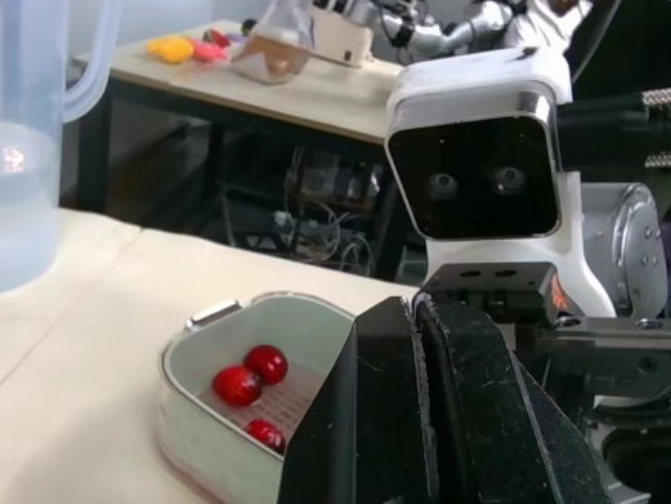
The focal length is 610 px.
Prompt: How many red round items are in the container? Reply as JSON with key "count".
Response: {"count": 3}

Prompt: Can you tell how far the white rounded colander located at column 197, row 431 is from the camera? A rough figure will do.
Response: 33 centimeters

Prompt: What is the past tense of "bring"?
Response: The past tense of "bring" is "brought".

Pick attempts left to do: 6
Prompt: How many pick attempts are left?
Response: There are 6 pick attempts left.

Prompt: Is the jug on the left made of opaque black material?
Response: No, the jug on the left is translucent and pale bluish.

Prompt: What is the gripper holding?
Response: Nothing that can be seen

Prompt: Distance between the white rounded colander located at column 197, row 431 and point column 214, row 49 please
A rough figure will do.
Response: 131 centimeters

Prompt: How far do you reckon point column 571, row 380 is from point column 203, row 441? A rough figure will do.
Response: 23 centimeters

